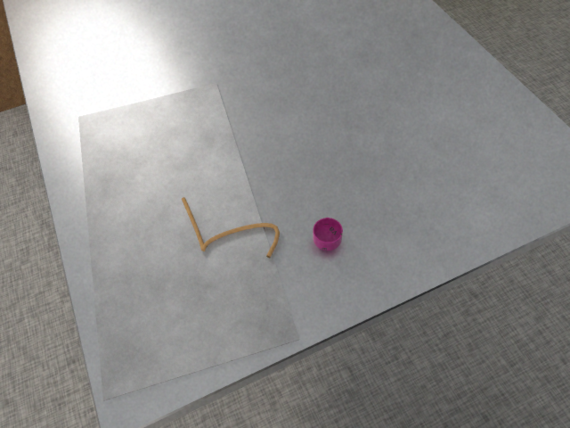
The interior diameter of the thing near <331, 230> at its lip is 34 millimetres.
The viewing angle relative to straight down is 33°.
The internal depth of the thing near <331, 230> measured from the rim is 15 millimetres.
